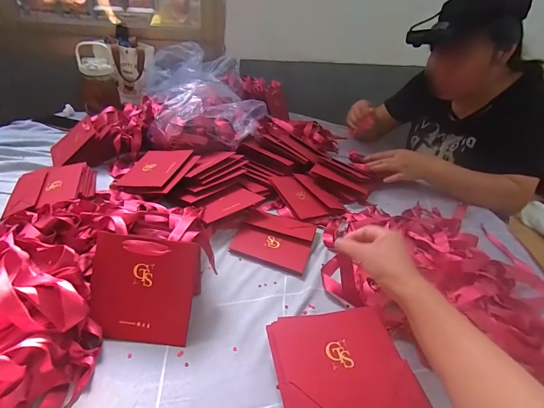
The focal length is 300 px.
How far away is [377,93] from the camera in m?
1.45

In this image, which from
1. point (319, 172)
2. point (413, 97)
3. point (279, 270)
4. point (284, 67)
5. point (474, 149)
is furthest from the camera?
point (284, 67)

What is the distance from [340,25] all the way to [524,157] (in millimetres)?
885

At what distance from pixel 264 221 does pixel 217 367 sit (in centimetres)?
30.6

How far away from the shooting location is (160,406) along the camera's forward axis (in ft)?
1.10

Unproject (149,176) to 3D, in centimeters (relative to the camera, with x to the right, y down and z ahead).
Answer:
(-27.9, -6.2, 66.1)

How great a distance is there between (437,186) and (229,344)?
69.1cm

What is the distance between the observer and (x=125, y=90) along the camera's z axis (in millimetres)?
1108

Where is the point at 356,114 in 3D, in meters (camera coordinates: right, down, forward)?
(0.238, -0.258, 0.909)

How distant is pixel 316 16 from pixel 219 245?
1214mm

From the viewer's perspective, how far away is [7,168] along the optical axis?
2.241ft

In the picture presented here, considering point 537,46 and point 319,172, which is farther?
point 537,46

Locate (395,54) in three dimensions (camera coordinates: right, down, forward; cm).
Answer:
(52.3, -64.3, 138.1)

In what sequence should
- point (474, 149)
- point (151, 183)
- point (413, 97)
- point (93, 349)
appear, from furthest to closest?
point (413, 97) > point (474, 149) > point (151, 183) > point (93, 349)

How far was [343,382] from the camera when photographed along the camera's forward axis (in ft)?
1.13

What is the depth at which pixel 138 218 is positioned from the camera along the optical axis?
433 mm

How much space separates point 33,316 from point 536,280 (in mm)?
801

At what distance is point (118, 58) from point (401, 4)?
3.760 ft

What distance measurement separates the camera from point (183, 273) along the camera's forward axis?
403mm

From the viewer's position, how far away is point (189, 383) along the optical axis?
36.5cm

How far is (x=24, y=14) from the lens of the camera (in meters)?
1.18

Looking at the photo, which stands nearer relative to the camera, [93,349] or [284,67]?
[93,349]

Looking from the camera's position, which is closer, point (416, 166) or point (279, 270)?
point (279, 270)
